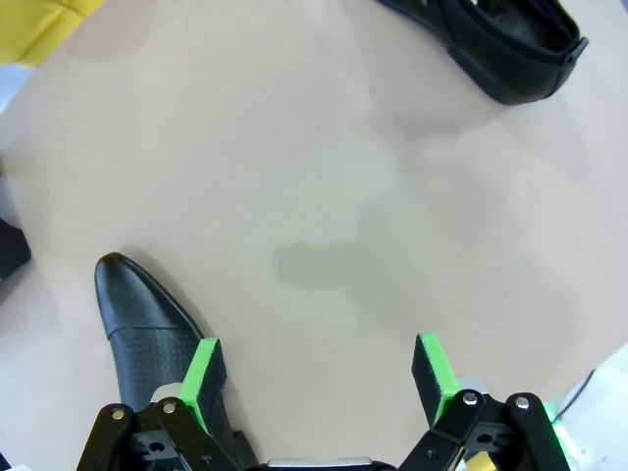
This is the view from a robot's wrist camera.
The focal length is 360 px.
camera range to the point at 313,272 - 0.291 meters
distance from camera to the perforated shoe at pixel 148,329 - 0.271 meters
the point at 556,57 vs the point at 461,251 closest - The point at 556,57
